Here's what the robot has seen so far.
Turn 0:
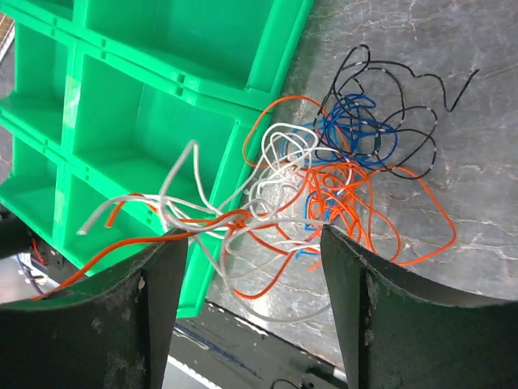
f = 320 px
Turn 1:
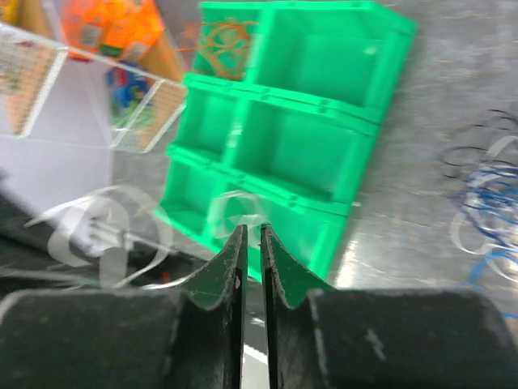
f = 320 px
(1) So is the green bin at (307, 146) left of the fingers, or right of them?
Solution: right
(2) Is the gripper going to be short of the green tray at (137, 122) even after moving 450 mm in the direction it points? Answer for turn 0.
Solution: no
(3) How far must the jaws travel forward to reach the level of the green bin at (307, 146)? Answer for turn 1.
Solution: about 275 mm
